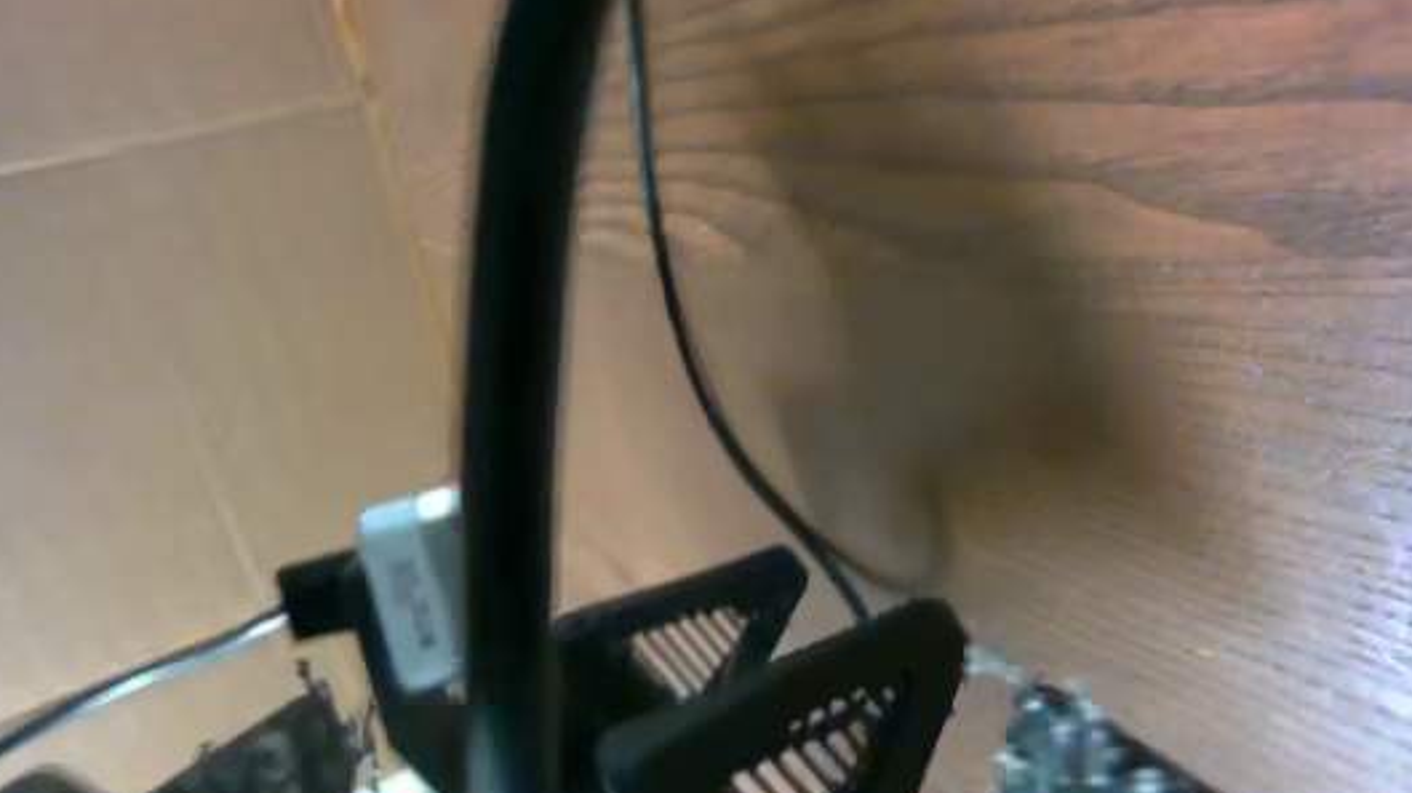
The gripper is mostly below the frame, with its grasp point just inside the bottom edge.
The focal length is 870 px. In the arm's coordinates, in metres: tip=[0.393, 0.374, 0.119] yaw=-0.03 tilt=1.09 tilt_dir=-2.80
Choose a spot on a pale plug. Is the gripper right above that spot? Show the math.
Pale plug: at (412, 607)
Going straight down, the gripper lands at: (1336, 412)
Gap right in the image ≈ -0.086 m
Gap up in the image ≈ -0.064 m
Image right, in the arm's axes = (cos(yaw), sin(yaw)) = (cos(-0.03), sin(-0.03)) = (1.000, -0.030)
Image up, in the arm's axes = (-sin(yaw), cos(yaw)) = (0.030, 1.000)
Move = gap right × image right + gap up × image up = -0.086 × (1.000, -0.030) + (-0.064) × (0.030, 1.000) = (-0.088, -0.061) m
New position = tip + move = (0.393, 0.374) + (-0.088, -0.061) = (0.305, 0.313) m
Distance to move = √((-0.088)² + (-0.061)²) = 0.107 m
Lined up (within 0.02 m)? 0.107 ≥ 0.02, so no
